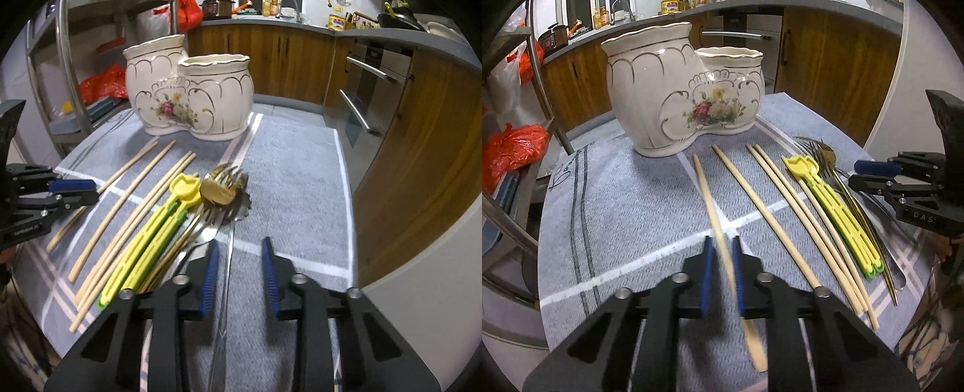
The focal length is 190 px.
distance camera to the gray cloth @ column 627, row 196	16 cm
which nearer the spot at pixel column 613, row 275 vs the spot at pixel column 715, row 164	The spot at pixel column 613, row 275
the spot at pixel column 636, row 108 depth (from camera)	13 cm
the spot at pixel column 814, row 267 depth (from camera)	12 cm
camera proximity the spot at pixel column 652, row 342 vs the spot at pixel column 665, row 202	The spot at pixel column 652, row 342
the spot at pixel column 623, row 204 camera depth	15 cm
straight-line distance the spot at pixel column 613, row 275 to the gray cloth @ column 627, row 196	7 cm
